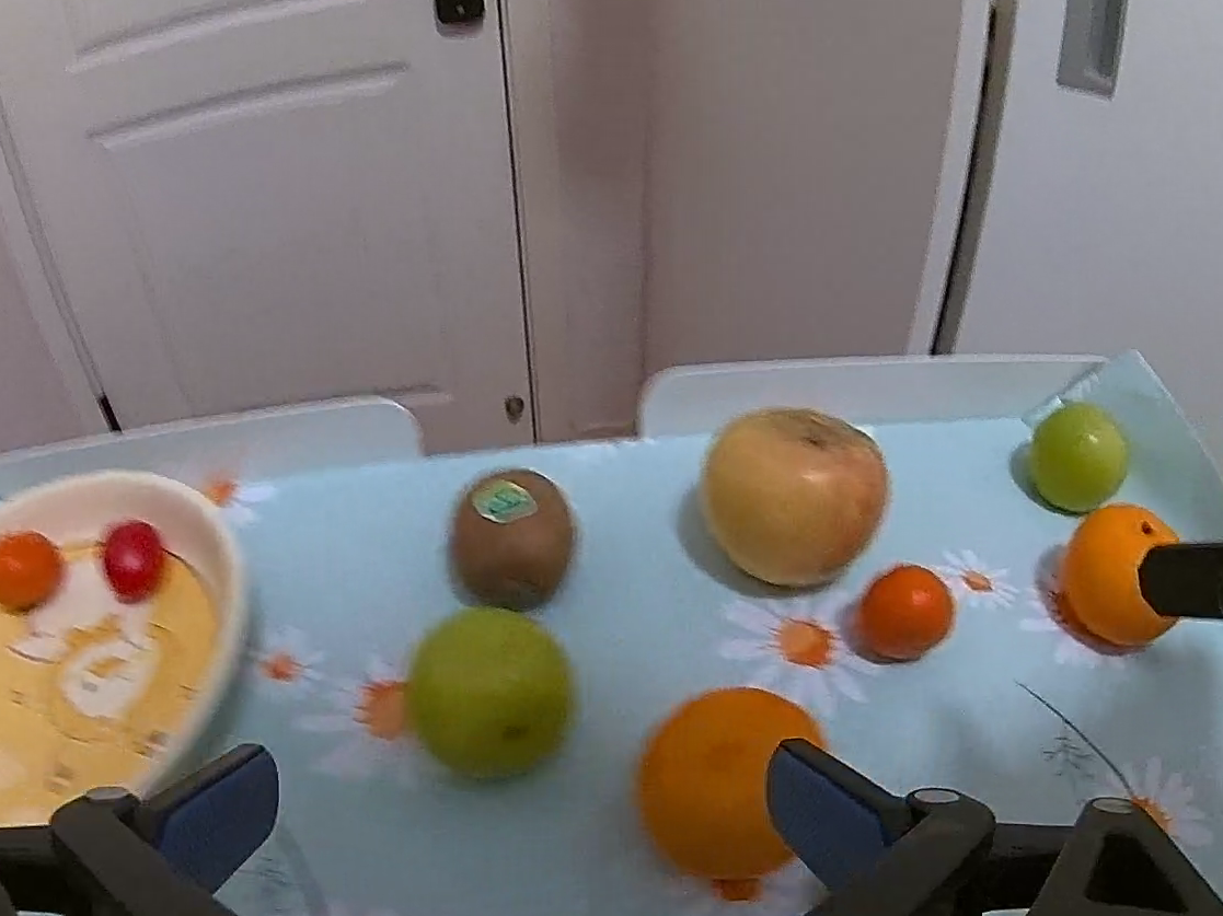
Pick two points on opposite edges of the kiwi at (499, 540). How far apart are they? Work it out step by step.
Real size: about 4.7 cm
Edges: (450, 540), (574, 540)
Apparent size = 574 - 450 = 124 px
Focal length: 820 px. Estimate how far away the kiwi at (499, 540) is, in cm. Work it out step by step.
Distance from the camera = focal length * real size / apparent size = 820 * 4.7 / 124 = 31.1 cm
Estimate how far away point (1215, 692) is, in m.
0.259
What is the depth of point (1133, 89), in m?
0.312
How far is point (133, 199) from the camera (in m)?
1.071
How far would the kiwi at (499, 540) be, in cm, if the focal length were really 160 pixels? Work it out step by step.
Distance from the camera = focal length * real size / apparent size = 160 * 4.7 / 124 = 6.1 cm
